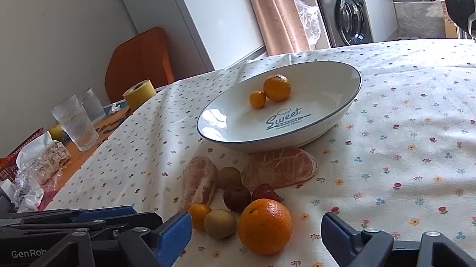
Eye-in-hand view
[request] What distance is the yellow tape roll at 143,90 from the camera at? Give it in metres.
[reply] about 0.643 metres
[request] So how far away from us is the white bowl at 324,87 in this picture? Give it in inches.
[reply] about 14.4 inches
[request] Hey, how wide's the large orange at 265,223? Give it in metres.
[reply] about 0.039 metres
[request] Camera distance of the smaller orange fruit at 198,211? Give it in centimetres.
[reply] about 24.5 centimetres
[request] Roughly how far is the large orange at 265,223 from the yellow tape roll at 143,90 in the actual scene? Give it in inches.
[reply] about 22.2 inches
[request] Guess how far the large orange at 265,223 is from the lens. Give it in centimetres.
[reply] about 19.5 centimetres
